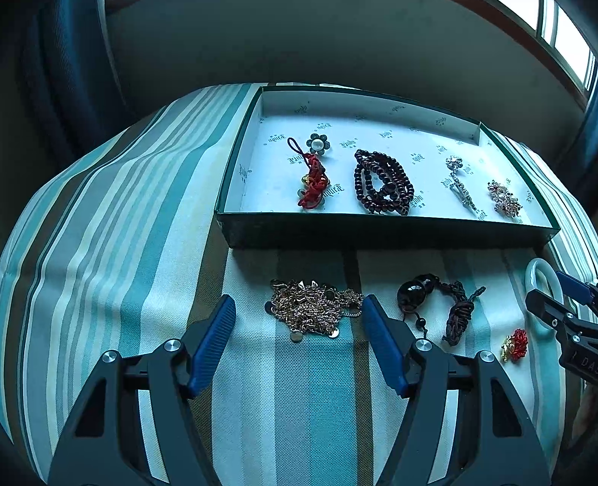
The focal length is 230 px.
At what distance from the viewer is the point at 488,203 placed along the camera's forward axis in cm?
18.2

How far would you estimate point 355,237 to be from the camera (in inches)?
5.28

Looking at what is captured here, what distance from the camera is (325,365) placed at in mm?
108

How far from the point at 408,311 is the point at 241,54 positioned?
69.6cm

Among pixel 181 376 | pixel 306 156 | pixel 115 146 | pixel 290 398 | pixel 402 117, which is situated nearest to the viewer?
pixel 181 376

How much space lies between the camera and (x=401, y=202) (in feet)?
0.498

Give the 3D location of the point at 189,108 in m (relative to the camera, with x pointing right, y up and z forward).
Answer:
(-0.187, 0.229, 0.317)

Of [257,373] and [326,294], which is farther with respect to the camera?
[326,294]

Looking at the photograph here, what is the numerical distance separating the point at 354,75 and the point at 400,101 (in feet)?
1.328

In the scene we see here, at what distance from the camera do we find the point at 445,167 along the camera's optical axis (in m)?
0.209

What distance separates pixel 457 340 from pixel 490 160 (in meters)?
0.288

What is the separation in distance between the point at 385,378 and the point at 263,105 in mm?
289

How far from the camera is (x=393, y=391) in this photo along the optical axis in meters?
0.098

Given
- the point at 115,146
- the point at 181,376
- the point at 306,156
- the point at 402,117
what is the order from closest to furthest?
the point at 181,376 < the point at 306,156 < the point at 402,117 < the point at 115,146

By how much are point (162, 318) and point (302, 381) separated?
0.087 meters

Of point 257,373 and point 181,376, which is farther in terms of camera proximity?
point 257,373

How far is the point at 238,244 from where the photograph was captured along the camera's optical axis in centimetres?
14.0

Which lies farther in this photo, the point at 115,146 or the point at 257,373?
the point at 115,146

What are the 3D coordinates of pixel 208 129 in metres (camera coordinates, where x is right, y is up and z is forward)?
(-0.120, 0.151, 0.265)

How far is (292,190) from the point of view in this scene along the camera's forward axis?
174 millimetres

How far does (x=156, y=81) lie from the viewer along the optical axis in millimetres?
496

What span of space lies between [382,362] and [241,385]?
0.069m

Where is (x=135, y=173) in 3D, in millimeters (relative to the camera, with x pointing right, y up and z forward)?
(-170, 73, 191)
